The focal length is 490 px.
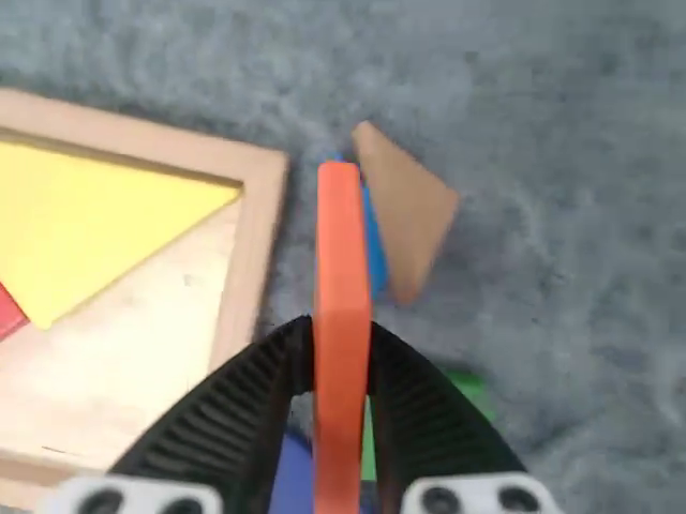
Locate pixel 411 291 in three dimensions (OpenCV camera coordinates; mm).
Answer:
(21, 12, 140)

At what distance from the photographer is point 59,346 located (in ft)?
0.485

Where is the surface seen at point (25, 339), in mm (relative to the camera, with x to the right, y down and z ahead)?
(-95, 27, 148)

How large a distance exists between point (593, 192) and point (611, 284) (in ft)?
0.092

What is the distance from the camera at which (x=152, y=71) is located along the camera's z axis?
0.137 metres

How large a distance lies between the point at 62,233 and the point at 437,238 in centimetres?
10.2

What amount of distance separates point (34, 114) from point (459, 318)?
13.1 centimetres

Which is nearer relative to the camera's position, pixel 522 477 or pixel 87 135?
pixel 522 477

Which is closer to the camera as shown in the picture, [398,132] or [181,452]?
[181,452]

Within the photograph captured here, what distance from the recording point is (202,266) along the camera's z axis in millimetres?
142

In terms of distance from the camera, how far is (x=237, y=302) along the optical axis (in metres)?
0.137

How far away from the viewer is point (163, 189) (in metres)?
0.130

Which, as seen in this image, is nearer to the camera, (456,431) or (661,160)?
(456,431)

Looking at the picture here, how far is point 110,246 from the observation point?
13.3cm

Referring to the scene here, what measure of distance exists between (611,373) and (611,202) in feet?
0.170

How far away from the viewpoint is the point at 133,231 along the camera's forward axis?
13.2 cm

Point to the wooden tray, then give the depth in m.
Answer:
(258, 229), 0.133 m

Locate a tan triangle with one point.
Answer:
[413, 209]

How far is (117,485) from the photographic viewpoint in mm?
73
